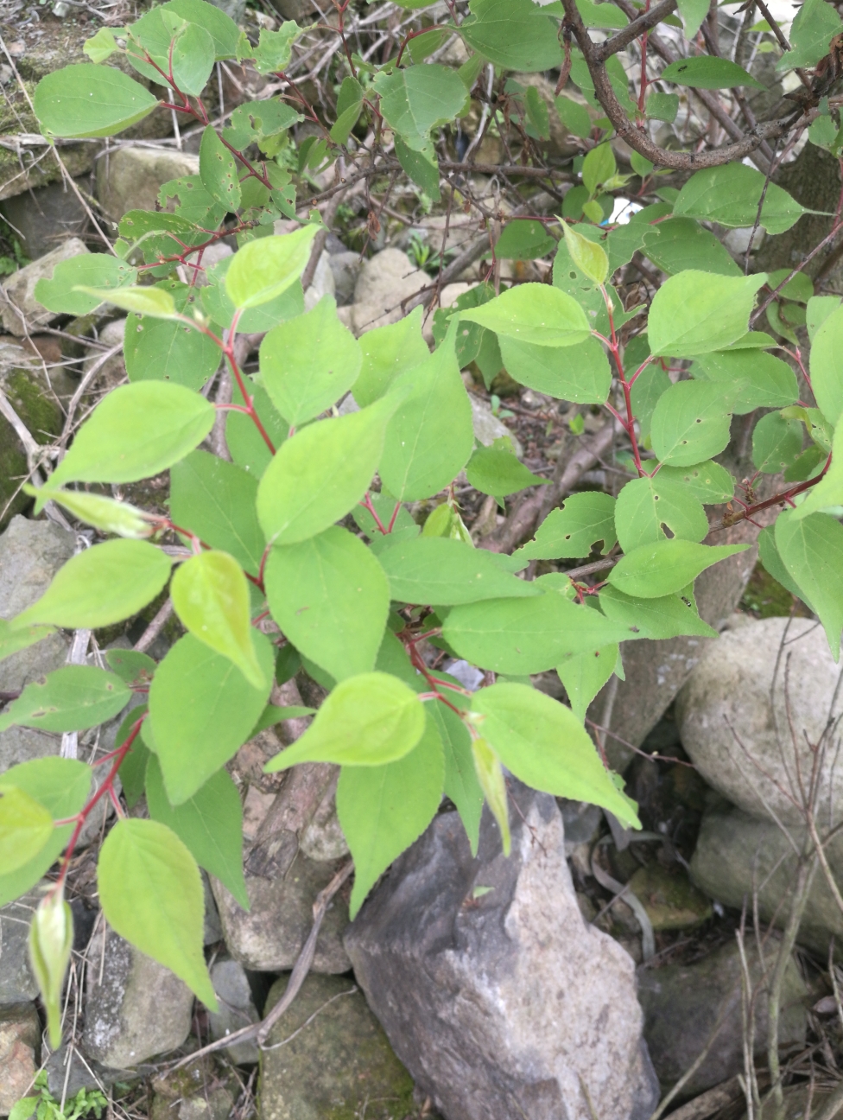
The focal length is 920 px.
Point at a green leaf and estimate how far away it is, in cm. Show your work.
Pixel: (389, 808)
Edges: (351, 915), (434, 720)
Apparent span = √((434 - 351)² + (915 - 720)²) = 212 px
Real span ≈ 9.0 cm
Distance from the camera = focal length × real span / apparent span = 920 × 9.0 / 212 = 39.1 cm
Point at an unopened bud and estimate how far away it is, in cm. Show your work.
Pixel: (52, 956)
Edges: (52, 893), (53, 1048)
Apparent span = √((53 - 52)² + (1048 - 893)²) = 155 px
Real span ≈ 6.0 cm
Distance from the camera = focal length × real span / apparent span = 920 × 6.0 / 155 = 35.6 cm
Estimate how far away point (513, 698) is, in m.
0.384
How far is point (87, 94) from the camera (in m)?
0.552
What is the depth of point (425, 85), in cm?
58.8
